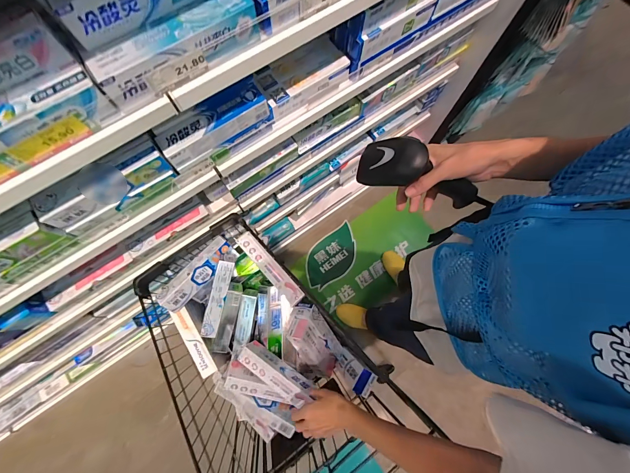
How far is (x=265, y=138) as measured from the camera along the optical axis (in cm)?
67.0

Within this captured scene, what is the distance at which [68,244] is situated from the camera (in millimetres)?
557

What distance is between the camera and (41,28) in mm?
323

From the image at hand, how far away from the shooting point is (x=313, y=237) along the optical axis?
56.99 inches

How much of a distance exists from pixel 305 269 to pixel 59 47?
3.756 ft

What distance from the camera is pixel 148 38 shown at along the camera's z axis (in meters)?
0.38

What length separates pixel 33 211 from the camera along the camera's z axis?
491 mm

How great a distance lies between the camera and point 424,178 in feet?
1.25

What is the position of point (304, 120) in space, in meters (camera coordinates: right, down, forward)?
(-0.026, -0.278, 0.698)

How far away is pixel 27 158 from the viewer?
0.38 m

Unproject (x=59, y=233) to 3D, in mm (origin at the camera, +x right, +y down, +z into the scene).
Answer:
(-466, -5, 529)

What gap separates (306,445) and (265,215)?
0.71 meters

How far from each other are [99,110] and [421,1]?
65.2 centimetres

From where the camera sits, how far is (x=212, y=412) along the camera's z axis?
73.9 centimetres

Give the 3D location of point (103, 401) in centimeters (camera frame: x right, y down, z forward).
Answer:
(-88.6, 68.8, 121.4)

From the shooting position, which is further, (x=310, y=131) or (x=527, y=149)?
(x=310, y=131)

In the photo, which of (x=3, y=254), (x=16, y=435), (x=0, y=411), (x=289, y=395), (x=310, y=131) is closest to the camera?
(x=3, y=254)

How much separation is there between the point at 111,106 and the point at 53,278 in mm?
416

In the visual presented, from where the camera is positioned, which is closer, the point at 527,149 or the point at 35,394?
the point at 527,149

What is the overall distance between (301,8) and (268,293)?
2.078ft

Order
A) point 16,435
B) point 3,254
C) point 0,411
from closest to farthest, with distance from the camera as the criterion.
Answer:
point 3,254
point 0,411
point 16,435

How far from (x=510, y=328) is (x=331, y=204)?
1.04 meters

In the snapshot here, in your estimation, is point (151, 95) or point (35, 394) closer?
point (151, 95)
